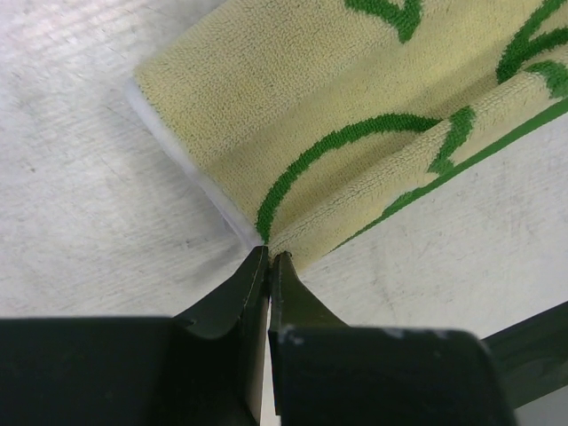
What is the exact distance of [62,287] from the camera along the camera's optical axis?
0.168 metres

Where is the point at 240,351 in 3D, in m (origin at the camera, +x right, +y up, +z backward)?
(-0.007, -0.023, -0.060)

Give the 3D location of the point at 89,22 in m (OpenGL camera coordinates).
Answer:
(-0.069, 0.069, -0.123)

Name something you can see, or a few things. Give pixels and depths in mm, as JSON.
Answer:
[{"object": "pale green towel", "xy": [311, 116], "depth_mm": 143}]

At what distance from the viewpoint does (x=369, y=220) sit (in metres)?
0.151

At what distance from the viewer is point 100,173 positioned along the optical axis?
0.484 ft

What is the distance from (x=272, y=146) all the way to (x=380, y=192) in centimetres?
4.8

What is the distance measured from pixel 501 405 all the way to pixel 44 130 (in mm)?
162

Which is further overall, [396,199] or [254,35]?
[396,199]

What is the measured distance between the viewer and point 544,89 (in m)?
0.137

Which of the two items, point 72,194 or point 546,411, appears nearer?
point 72,194

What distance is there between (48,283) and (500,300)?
0.952 ft

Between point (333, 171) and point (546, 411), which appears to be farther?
point (546, 411)

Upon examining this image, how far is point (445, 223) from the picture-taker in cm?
20.8

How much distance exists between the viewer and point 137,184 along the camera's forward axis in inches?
6.04

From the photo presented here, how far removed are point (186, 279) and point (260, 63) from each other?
112mm

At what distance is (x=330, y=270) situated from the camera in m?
0.203

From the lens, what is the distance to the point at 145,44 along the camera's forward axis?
130mm
